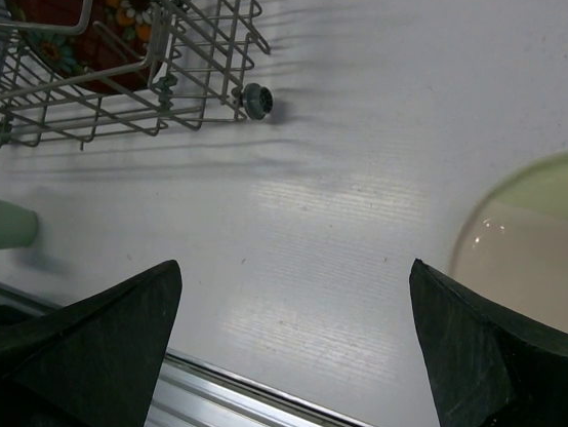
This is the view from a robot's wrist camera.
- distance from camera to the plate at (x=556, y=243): 28.0 centimetres
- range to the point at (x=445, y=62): 34.7 centimetres
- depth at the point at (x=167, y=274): 13.8 centimetres
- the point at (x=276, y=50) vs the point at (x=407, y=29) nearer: the point at (x=407, y=29)
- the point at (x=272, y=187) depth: 41.2 centimetres
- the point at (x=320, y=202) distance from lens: 38.3 centimetres
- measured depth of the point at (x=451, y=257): 31.6 centimetres
